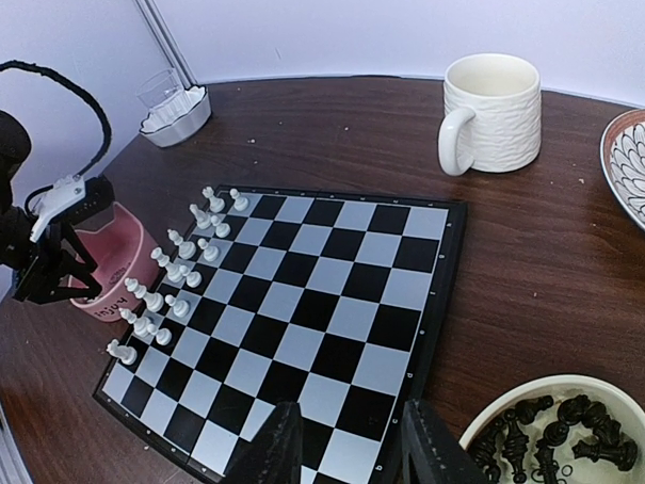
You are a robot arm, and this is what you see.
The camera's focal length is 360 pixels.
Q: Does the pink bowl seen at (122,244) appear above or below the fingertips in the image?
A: Above
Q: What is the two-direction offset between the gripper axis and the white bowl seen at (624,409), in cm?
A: Right by 15.8 cm, down by 6.9 cm
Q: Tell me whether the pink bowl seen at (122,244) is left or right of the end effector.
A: Left
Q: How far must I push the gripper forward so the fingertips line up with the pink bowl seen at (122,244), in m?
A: Roughly 0.298 m
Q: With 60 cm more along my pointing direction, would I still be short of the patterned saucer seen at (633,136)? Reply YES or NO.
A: NO
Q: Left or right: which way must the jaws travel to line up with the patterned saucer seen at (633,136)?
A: Right
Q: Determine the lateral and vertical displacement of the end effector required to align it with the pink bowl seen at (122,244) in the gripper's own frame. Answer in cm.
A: Left by 29.3 cm, down by 9.9 cm
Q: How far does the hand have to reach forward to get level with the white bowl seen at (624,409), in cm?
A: Roughly 3.0 cm
